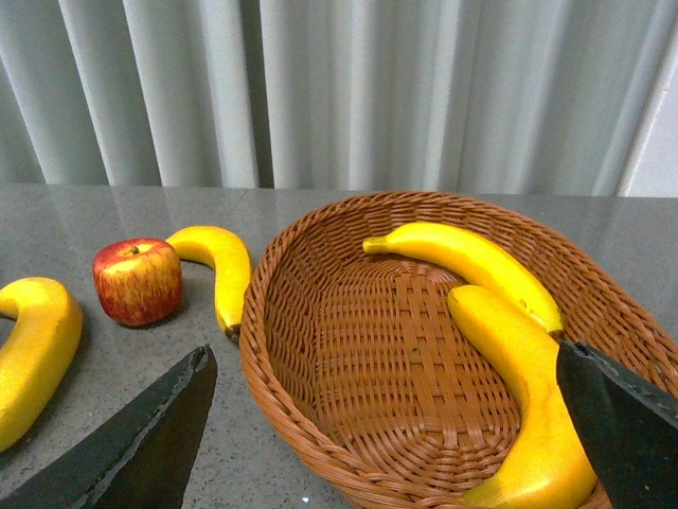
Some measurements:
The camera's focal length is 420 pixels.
Input: Suppose the picture is rotated 180 degrees. Which side of the gripper would the yellow banana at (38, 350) then be on, right or left?
Output: Right
Input: Which side of the frame should the arm head for if it wants to avoid the apple: right or left?
Output: Right
